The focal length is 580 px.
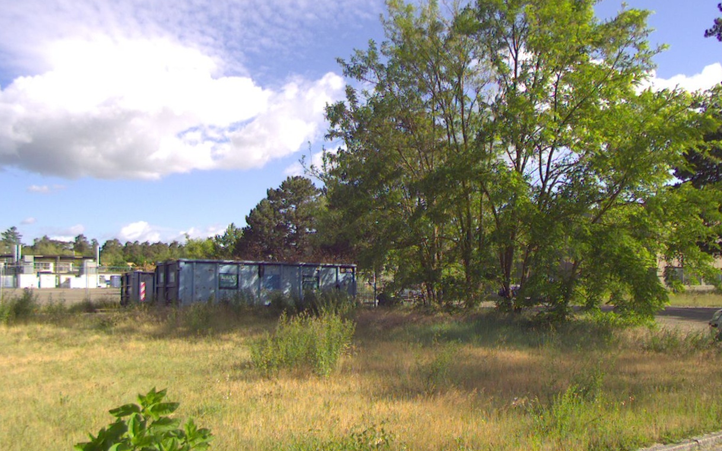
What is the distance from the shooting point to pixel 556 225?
12268 millimetres

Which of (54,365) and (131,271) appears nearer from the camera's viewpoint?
(54,365)

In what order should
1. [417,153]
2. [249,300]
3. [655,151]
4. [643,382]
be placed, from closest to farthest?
[643,382] → [655,151] → [249,300] → [417,153]

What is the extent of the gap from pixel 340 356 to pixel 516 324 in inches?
207

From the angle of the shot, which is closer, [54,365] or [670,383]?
[670,383]

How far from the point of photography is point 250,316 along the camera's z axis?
53.1 feet

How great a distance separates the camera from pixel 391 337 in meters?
11.8

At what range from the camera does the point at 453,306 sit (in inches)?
640

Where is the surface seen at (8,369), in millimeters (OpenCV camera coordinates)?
(-5253, 2057, 8435)

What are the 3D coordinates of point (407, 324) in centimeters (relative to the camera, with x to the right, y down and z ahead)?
(109, 223, 1353)

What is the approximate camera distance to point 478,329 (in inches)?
504

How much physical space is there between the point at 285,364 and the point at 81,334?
636 centimetres

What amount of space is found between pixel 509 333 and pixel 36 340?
385 inches

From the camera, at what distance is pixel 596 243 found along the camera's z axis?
12217mm

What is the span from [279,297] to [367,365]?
9.16 meters

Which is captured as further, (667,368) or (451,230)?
(451,230)

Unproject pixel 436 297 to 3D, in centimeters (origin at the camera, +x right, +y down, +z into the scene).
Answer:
(213, 196, 1661)

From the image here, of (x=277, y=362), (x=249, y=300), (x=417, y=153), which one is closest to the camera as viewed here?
(x=277, y=362)

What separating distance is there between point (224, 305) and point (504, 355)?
32.4 feet

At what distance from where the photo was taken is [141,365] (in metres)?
8.93

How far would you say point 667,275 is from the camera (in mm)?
12974

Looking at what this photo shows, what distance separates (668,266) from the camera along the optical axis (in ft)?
43.1

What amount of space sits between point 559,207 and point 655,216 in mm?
2102
